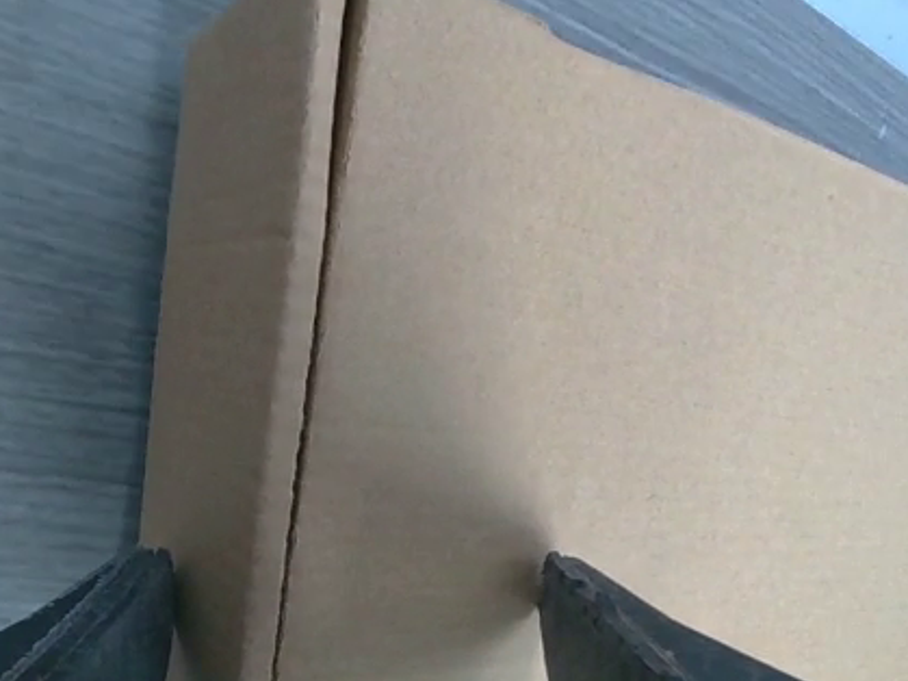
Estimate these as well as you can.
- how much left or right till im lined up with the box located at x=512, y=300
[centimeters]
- 2.6 cm to the right
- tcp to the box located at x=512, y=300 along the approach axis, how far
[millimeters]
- 32 mm
